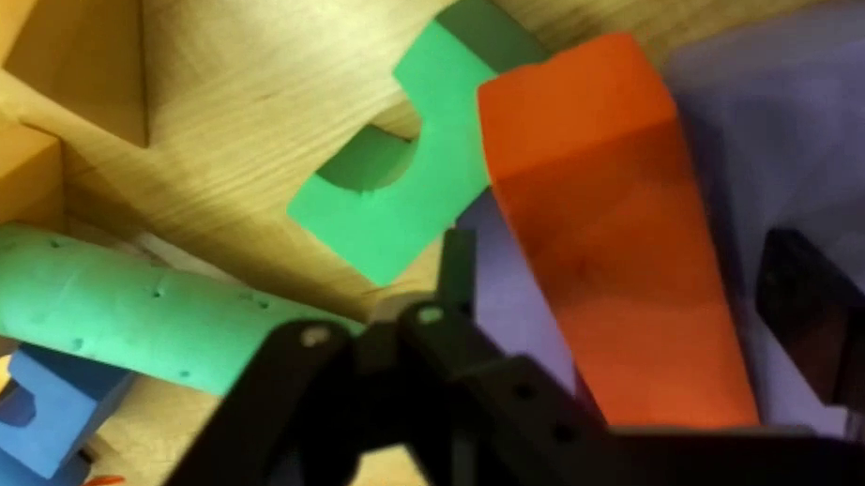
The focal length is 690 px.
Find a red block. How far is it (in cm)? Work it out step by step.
Location: (605, 173)
Edge pixels: (532, 272), (706, 223)
Size in pixels = sqrt((706 - 532)^2 + (272 - 223)^2) = 181 px
Real size: about 3.6 cm
Distance from the camera = focal length * real size / size in pixels = 690 * 3.6 / 181 = 13.7 cm
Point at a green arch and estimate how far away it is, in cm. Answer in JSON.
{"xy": [422, 154], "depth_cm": 16.9}
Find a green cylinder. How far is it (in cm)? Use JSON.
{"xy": [121, 306], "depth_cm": 22.4}
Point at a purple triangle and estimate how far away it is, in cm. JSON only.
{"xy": [854, 127], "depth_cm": 13.9}
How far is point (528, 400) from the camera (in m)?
0.091
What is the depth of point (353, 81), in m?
0.209
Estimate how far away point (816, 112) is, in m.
0.139
